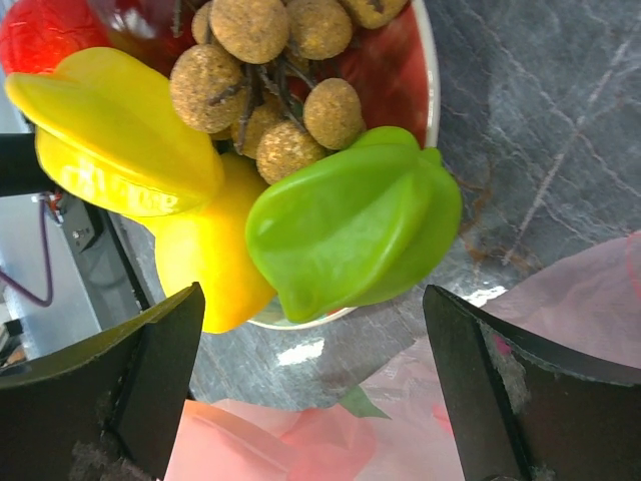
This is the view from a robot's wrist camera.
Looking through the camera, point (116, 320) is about 0.427 meters away.
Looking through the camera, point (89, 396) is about 0.075 meters away.
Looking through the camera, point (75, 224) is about 0.425 meters away.
